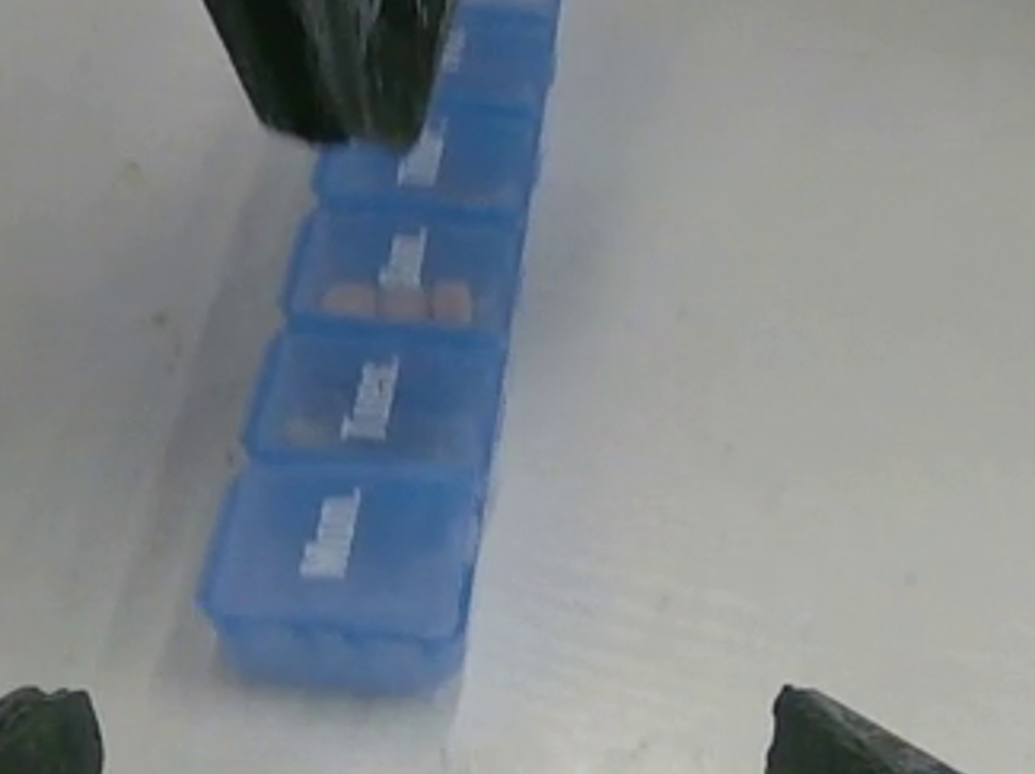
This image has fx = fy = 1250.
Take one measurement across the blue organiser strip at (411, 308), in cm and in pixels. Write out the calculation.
True size: about 3.8 cm
Edge pixels: (289, 289), (509, 324)
Size in the image = sqrt((509 - 289)^2 + (324 - 289)^2) = 223 px
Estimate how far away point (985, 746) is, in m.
0.190
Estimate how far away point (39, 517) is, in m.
0.216
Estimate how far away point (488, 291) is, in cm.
21.0
